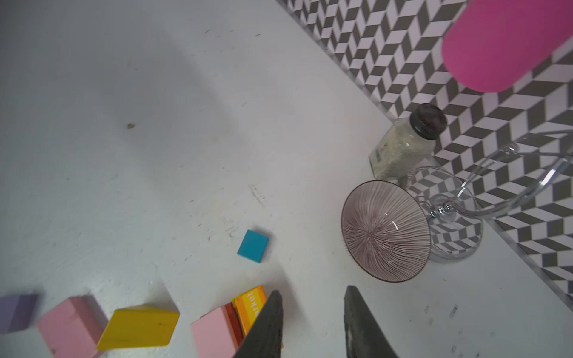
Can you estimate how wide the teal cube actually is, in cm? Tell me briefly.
The teal cube: about 3 cm.
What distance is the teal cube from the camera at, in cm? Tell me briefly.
24 cm.
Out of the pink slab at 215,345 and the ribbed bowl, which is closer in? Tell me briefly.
The pink slab sits closer.
